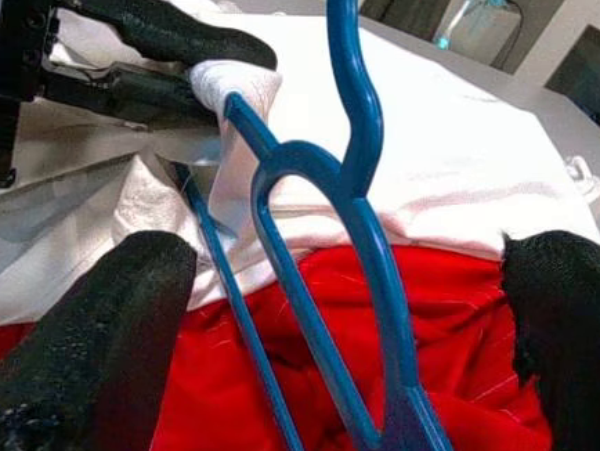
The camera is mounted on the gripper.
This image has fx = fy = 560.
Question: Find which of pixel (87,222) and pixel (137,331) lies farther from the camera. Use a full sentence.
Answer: Seen from the camera, of pixel (87,222) and pixel (137,331) the further one is pixel (87,222).

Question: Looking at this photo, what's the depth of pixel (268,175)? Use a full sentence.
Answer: The distance from the camera to pixel (268,175) comes out to 14.2 cm.

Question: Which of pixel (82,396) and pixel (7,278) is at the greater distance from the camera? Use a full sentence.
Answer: Between pixel (82,396) and pixel (7,278), the greater distance from the camera belongs to pixel (7,278).

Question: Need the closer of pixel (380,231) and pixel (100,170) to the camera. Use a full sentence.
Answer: Between pixel (100,170) and pixel (380,231), the nearer to the camera turns out to be pixel (380,231).

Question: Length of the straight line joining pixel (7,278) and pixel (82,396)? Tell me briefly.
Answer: The estimated distance from pixel (82,396) to pixel (7,278) is 16.3 cm.

